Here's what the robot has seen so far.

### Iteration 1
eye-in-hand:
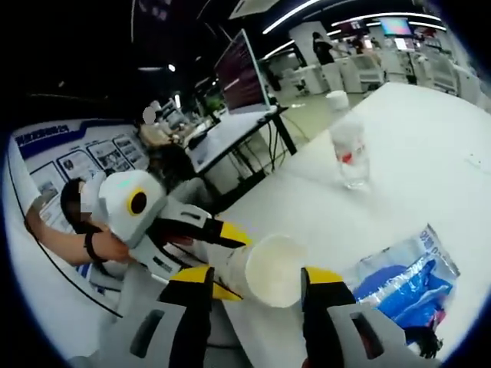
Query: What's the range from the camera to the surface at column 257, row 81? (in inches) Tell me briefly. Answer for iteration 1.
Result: Roughly 13.5 in from the viewpoint.
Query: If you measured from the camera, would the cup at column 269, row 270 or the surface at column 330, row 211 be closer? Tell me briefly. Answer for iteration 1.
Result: Looks like the cup at column 269, row 270.

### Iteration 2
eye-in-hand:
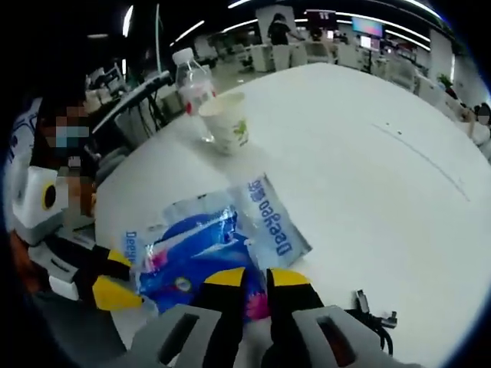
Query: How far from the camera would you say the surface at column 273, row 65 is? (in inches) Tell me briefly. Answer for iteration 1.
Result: Looks like 150.1 in.
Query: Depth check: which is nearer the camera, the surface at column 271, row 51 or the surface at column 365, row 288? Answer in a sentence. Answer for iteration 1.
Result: It looks like the surface at column 365, row 288 is nearer.
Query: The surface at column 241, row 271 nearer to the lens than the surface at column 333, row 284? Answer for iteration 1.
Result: no
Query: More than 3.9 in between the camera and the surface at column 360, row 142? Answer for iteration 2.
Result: yes
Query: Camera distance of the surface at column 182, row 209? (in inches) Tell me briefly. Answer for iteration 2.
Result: Somewhere near 7.4 in.
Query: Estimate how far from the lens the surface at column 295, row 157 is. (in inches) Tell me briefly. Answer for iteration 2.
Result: Approximately 8.7 in.
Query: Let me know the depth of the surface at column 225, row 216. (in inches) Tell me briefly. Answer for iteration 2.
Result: 6.4 in.
